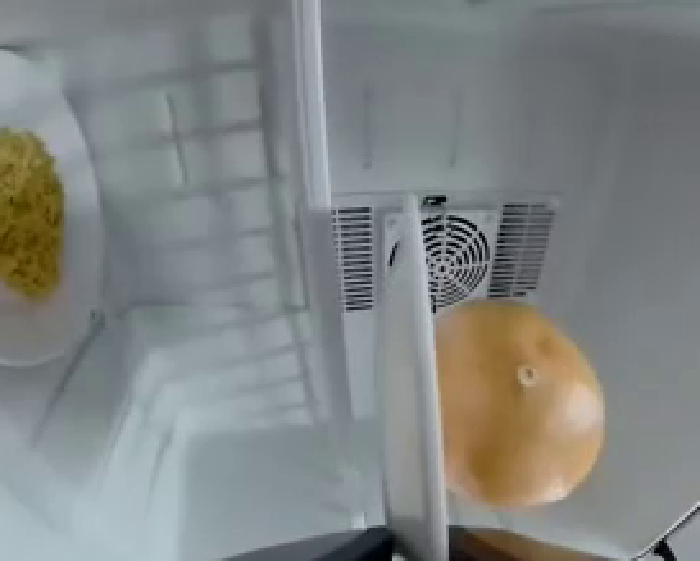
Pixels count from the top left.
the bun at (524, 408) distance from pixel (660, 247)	0.185 metres
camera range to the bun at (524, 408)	0.116 metres
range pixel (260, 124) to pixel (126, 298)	0.161 metres
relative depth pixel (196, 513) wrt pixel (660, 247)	0.094 metres
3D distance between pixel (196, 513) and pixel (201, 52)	0.346 metres
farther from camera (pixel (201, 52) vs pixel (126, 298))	Pixel (126, 298)
